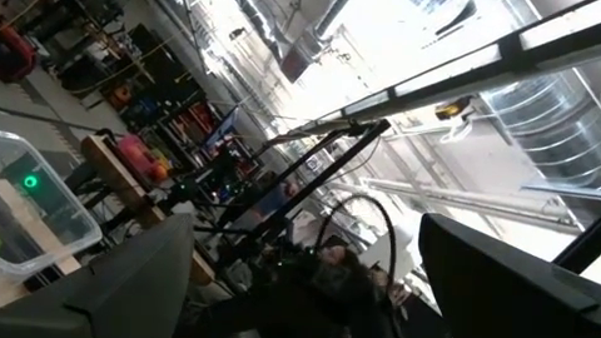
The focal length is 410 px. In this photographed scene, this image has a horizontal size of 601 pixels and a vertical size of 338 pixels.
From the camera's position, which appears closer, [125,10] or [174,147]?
[174,147]

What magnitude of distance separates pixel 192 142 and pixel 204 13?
280.0 centimetres

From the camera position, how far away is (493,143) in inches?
148.07

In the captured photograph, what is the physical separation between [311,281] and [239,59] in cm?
537.1

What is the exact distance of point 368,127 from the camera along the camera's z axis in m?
2.200

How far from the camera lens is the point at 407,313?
13.049ft

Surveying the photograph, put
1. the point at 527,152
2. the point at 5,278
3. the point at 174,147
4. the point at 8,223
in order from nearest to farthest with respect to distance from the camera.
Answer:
1. the point at 5,278
2. the point at 8,223
3. the point at 527,152
4. the point at 174,147

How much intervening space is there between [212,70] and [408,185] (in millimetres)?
3033

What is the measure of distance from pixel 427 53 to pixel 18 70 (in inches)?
145.13

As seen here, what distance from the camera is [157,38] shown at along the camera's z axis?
5.237 m

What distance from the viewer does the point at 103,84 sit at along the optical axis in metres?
5.105

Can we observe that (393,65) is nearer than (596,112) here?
No

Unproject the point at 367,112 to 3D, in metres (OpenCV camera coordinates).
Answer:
(0.554, -0.477, 3.432)

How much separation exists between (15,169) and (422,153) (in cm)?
466.4

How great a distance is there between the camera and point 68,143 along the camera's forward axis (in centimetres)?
390.1

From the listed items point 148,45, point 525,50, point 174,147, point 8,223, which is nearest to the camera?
point 8,223

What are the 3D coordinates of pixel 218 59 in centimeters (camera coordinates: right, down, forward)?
(-112.5, -149.7, 546.1)

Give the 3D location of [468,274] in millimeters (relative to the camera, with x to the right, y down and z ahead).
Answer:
(35, 22, 87)

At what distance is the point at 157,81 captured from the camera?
5.236 m

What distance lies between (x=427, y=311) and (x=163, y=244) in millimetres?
4071

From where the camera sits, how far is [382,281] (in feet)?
1.505

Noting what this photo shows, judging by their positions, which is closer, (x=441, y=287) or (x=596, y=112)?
(x=441, y=287)

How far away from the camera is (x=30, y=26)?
4.563 m
